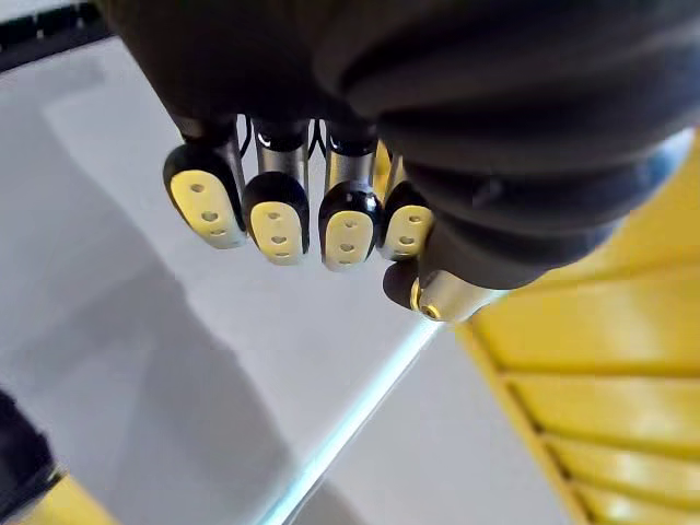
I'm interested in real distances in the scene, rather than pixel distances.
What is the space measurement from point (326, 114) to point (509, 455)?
55.32 inches

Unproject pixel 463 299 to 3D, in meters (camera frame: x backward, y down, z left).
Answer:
(-0.088, 0.007, -0.028)

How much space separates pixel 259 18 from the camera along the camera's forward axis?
45mm

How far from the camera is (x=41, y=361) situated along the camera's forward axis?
58.4 centimetres

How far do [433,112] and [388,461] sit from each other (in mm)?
1030

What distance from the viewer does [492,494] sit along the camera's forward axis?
3.602 feet

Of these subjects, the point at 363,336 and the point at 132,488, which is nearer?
the point at 132,488

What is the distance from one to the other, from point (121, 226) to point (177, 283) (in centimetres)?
15.7

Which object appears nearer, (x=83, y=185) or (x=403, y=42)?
(x=403, y=42)

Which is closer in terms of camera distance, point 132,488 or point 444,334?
point 132,488

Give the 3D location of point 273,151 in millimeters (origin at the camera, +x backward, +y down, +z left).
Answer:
(-101, -37, 25)

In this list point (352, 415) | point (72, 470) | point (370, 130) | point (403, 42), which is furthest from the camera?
point (352, 415)

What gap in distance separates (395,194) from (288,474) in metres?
0.862

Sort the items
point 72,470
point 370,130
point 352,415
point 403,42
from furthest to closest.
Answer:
point 352,415, point 72,470, point 370,130, point 403,42

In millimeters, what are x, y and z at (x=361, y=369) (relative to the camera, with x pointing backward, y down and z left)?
(-931, 268, -12)

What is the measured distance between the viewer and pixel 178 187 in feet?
0.258

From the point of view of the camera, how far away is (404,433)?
3.165ft

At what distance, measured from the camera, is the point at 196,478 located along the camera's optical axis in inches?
26.61

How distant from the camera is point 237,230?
0.320 feet

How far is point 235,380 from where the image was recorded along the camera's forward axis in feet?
2.459

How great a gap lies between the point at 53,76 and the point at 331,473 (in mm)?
1079

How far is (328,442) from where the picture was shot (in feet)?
2.757

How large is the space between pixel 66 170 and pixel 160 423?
539 mm
